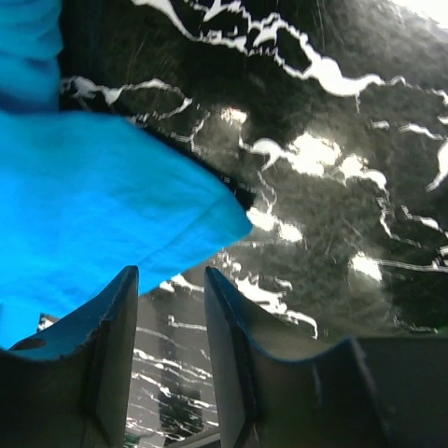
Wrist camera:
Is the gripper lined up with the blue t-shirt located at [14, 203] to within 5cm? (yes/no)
No.
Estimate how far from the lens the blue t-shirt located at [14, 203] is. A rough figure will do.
16cm.
